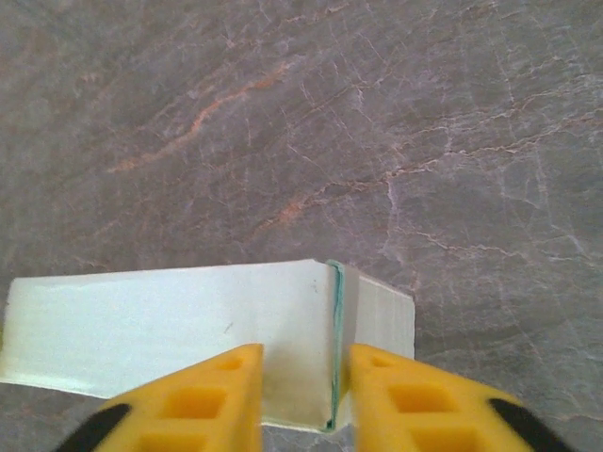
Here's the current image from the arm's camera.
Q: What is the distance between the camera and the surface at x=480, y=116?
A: 0.187 metres.
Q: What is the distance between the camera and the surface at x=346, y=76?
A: 0.229 metres.
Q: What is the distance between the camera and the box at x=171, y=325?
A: 0.109 metres.
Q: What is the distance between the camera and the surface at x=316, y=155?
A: 0.225 metres.
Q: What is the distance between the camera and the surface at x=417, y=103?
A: 0.204 metres.
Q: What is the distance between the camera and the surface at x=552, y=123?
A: 0.172 metres.
